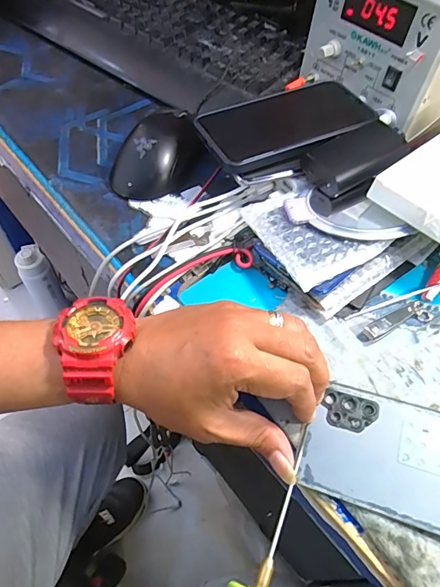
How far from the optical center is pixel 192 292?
1.121ft

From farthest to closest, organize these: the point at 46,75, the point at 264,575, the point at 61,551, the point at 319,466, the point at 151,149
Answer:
the point at 46,75, the point at 61,551, the point at 151,149, the point at 319,466, the point at 264,575

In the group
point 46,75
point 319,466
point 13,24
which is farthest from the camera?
point 13,24

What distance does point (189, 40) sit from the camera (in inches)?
20.65

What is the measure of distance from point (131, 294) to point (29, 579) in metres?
0.335

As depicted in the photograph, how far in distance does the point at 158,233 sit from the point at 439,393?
253mm

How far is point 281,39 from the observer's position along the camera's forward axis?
52.5 centimetres

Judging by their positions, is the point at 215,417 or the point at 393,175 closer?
the point at 215,417

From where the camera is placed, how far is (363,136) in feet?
1.230

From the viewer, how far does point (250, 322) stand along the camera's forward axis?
0.854ft

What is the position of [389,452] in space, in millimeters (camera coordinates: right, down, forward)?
(106, 100, 265)

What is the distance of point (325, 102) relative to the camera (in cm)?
41.3

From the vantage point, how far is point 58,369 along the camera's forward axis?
0.859 ft

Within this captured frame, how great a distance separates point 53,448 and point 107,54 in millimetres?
494

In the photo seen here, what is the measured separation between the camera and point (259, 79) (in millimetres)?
474

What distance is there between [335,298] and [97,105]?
1.172ft

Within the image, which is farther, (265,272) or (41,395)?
(265,272)

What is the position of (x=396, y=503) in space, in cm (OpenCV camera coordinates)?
(10.5, 12.4, 25.0)

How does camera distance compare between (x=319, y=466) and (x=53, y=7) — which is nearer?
(x=319, y=466)

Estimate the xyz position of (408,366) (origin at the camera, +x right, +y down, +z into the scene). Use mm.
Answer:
(137, 53, 308)

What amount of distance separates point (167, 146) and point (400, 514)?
0.349m

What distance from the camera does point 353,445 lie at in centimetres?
27.1
